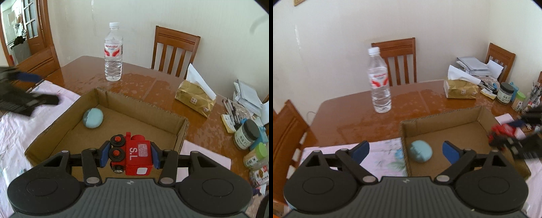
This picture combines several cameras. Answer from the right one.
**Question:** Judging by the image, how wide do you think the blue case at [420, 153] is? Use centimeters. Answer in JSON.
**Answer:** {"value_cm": 5.6}

